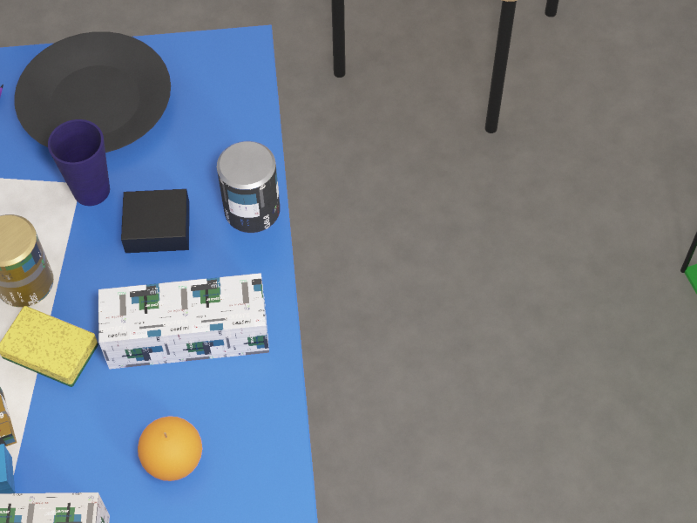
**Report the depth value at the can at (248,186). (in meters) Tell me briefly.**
1.57 m or so.

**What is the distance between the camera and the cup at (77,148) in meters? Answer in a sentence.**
The cup at (77,148) sits about 1.66 m away.

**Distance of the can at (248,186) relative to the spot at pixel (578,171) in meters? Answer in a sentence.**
It comes to 1.40 m.

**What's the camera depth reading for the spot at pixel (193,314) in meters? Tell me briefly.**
Approximately 1.52 m.

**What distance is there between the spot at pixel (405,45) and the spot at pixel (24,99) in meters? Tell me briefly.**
Roughly 1.41 m in a straight line.

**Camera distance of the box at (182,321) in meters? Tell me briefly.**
Estimated at 1.52 m.

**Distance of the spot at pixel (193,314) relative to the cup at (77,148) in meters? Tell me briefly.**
Looks like 0.30 m.

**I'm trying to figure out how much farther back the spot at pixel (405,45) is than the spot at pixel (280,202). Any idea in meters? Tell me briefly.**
Roughly 1.32 m farther from the camera.

